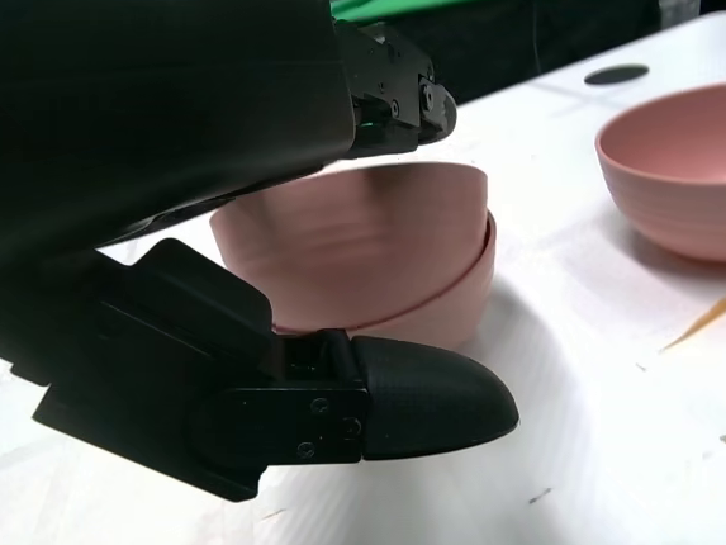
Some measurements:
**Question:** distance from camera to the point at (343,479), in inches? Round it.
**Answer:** approximately 8 in

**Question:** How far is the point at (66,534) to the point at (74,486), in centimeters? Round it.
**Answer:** approximately 3 cm

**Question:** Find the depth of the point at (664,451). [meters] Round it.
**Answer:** approximately 0.18 m

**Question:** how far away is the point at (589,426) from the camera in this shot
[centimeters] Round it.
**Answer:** approximately 19 cm

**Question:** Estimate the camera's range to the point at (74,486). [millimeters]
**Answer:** approximately 240 mm

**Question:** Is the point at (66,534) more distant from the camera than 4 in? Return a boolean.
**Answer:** true

